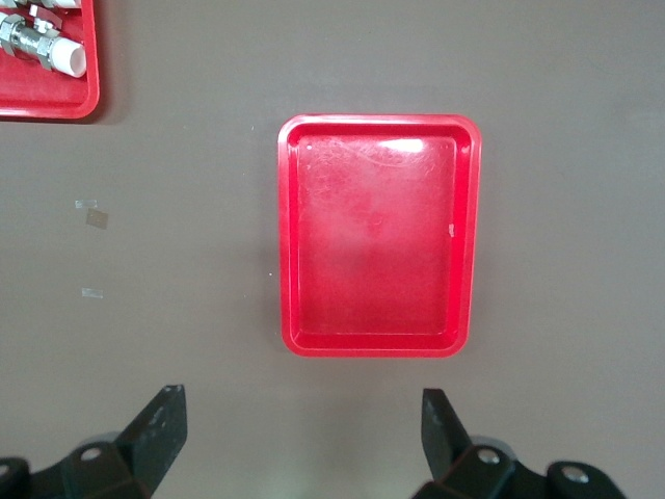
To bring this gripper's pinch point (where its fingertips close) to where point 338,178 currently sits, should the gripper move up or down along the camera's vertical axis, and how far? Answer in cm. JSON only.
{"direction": "up", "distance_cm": 16.0}

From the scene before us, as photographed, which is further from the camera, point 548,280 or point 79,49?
point 548,280

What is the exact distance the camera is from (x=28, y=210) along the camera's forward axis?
1.863ft

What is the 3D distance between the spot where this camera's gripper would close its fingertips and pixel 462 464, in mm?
74

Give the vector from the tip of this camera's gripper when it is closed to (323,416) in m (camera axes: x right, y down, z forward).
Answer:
(-0.007, 0.197, 0.460)

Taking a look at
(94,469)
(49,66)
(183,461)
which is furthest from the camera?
(183,461)

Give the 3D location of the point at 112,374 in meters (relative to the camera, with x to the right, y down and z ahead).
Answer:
(-0.342, 0.191, 0.614)

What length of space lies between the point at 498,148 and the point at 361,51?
224 mm

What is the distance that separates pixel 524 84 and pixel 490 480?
0.554 meters

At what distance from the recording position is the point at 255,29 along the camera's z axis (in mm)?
518

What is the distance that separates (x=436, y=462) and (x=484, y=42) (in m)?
0.542

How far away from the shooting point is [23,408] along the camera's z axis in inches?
24.67

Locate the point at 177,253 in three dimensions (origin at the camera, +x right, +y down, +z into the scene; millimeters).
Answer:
(-227, 3, 577)

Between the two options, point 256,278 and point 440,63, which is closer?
point 440,63

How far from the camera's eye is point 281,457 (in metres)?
0.638

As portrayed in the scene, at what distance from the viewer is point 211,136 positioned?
54.5 cm

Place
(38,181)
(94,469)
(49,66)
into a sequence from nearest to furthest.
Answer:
1. (94,469)
2. (49,66)
3. (38,181)

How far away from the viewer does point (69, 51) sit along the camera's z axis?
1.590ft

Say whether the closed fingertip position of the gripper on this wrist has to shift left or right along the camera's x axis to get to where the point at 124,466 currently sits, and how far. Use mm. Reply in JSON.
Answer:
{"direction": "left", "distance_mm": 45}

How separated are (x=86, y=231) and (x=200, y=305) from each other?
192 millimetres

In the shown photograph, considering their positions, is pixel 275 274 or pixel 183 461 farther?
pixel 183 461

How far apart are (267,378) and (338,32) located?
0.499 m

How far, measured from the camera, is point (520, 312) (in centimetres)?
58.7

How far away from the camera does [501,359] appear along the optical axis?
0.601m

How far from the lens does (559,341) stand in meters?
0.595

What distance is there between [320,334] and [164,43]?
45.0cm

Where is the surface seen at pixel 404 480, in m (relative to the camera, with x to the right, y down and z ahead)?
(0.112, 0.370, 0.643)
